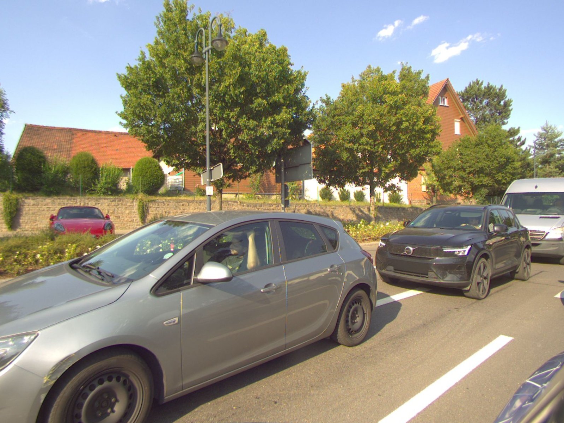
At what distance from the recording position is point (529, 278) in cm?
810

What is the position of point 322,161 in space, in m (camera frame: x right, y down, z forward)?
(2.06, -2.48, 18.45)

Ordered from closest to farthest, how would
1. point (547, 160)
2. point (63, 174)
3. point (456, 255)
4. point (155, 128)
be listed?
point (456, 255)
point (155, 128)
point (63, 174)
point (547, 160)

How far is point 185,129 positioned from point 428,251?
387 inches

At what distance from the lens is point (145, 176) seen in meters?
21.6

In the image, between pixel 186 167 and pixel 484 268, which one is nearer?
pixel 484 268

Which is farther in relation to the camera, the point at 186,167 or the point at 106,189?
the point at 106,189

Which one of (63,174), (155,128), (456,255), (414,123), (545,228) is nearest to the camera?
(456,255)

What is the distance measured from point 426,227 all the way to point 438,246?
3.25ft

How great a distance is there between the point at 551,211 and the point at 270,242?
36.5 ft

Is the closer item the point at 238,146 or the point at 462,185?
the point at 238,146

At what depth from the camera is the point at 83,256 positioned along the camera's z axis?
10.6ft

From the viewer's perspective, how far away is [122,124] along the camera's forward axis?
12.5 metres

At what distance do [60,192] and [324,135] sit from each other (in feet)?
51.2

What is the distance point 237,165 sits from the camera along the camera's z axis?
14.3 metres

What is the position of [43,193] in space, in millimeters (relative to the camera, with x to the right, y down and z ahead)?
(-13674, -1009, 19105)

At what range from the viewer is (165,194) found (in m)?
24.0

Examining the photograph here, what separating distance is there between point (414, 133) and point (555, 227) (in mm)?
8113

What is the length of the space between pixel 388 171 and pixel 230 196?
40.4 ft

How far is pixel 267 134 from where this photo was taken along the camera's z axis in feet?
39.3

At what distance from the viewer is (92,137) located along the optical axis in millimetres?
38917

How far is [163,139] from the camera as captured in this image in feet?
41.5

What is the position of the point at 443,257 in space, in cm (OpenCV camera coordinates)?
(269, 73, 611)
